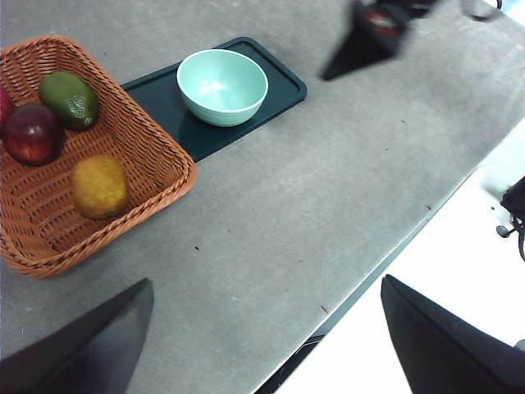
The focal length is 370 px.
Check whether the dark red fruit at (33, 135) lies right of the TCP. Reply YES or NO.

NO

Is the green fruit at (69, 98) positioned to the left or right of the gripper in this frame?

Going by the photo, left.

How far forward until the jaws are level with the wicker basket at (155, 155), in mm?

Roughly 318 mm.

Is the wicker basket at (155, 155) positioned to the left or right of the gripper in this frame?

The answer is left.

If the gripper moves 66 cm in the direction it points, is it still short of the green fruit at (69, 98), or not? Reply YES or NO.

NO

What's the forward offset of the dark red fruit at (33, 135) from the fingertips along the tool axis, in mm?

Approx. 289 mm.

